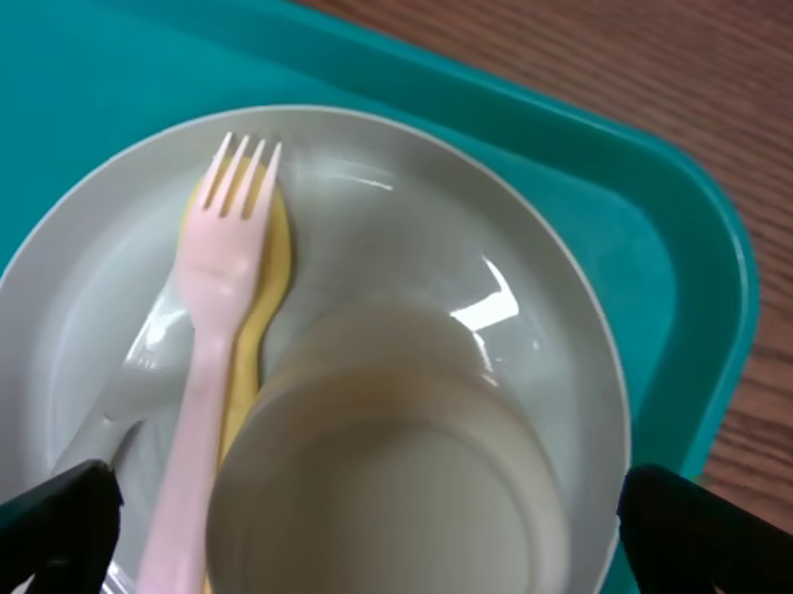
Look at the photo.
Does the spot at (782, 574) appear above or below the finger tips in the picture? below
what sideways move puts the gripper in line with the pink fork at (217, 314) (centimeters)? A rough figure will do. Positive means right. -4
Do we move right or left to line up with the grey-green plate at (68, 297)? left
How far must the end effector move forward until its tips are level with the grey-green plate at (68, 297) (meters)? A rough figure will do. 0.08
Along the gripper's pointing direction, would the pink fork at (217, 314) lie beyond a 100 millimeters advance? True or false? false
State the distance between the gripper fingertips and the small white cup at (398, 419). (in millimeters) 23
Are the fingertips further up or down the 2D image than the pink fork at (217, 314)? down
